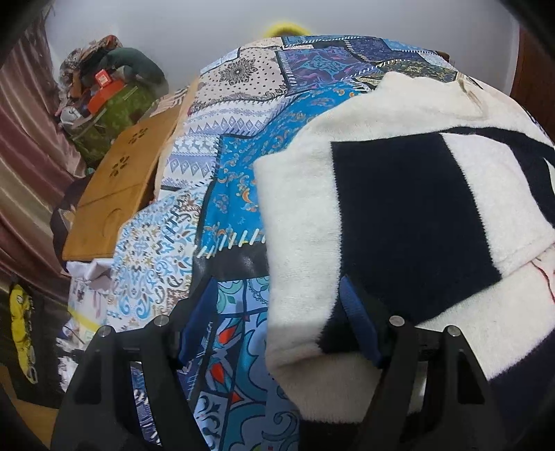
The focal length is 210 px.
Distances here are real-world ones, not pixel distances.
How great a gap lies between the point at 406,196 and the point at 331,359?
0.338 ft

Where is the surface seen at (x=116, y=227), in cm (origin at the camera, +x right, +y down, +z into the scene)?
(-31.5, 0.6, 32.7)

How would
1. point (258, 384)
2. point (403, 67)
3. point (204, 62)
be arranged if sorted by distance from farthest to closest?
1. point (204, 62)
2. point (403, 67)
3. point (258, 384)

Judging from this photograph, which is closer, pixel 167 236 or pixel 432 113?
pixel 432 113

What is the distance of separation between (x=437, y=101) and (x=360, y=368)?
0.819ft

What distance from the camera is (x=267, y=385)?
0.329 feet

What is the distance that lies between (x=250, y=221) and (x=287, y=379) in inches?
5.02

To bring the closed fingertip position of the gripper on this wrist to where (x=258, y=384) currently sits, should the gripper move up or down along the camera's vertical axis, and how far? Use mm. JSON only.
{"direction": "down", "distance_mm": 64}

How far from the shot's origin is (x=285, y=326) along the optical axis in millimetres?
99

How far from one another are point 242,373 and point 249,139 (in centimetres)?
34.7

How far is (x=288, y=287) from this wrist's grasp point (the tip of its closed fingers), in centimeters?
1.8

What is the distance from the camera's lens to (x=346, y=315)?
0.097m

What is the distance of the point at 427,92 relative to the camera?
15.8cm

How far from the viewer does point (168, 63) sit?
0.992 m

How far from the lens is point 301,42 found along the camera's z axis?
46.3 cm

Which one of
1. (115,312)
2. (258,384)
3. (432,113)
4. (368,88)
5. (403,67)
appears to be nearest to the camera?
(258,384)

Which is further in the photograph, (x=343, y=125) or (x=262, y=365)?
(x=343, y=125)

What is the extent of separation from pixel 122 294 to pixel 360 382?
0.240m

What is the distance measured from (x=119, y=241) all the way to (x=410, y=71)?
50.5cm

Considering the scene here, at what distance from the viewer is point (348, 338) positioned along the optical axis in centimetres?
8.9

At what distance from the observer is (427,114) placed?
151mm

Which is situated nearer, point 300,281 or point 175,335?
point 175,335

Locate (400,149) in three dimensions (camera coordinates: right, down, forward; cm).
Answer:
(9.4, -5.8, 13.8)

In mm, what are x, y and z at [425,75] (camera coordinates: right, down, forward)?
(233, -235, 214)

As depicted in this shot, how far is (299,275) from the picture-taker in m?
0.116

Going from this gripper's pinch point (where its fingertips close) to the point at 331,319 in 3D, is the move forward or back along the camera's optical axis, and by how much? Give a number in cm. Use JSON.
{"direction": "back", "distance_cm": 3.5}

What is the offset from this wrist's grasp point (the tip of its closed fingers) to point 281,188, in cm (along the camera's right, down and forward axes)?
(0.2, -6.0, 2.3)
